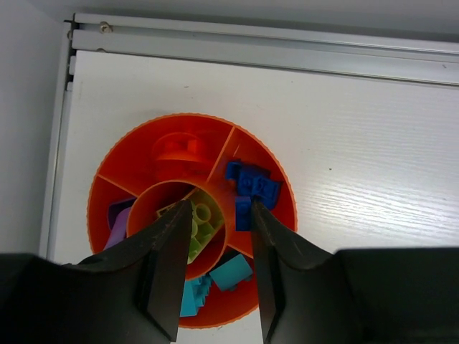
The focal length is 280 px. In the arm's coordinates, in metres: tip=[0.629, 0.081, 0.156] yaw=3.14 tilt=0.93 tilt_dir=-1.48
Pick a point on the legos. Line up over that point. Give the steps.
Legos: at (251, 188)
Spot straight below the gripper: (225, 204)
Offset right in the picture: about 0.013 m
Offset up in the picture: about 0.009 m
Picture right, in the arm's axes = (cos(yaw), sin(yaw)) = (cos(3.14), sin(3.14)) = (-1.000, 0.002)
Picture up, in the arm's axes = (-sin(yaw), cos(yaw)) = (-0.002, -1.000)
Move = offset right * picture right + offset up * picture up = 0.013 * (-1.000, 0.002) + 0.009 * (-0.002, -1.000) = (-0.013, -0.009) m
New position = tip + move = (0.629, 0.081) + (-0.013, -0.009) = (0.616, 0.072) m
Distance to move = sqrt((-0.013)^2 + (-0.009)^2) = 0.016 m
Lined up before moving (within 0.02 m)? 0.016 < 0.02, so yes
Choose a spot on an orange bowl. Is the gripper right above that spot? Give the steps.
Orange bowl: at (118, 158)
Spot straight below the gripper: (225, 204)
Offset right in the picture: about -0.081 m
Offset up in the picture: about 0.032 m
Picture right, in the arm's axes = (cos(yaw), sin(yaw)) = (cos(3.14), sin(3.14)) = (-1.000, 0.002)
Picture up, in the arm's axes = (-sin(yaw), cos(yaw)) = (-0.002, -1.000)
Move = offset right * picture right + offset up * picture up = -0.081 * (-1.000, 0.002) + 0.032 * (-0.002, -1.000) = (0.081, -0.032) m
New position = tip + move = (0.629, 0.081) + (0.081, -0.032) = (0.710, 0.049) m
Distance to move = sqrt(0.081^2 + (-0.032)^2) = 0.087 m
Lined up (within 0.02 m)? 0.087 >= 0.02, so no
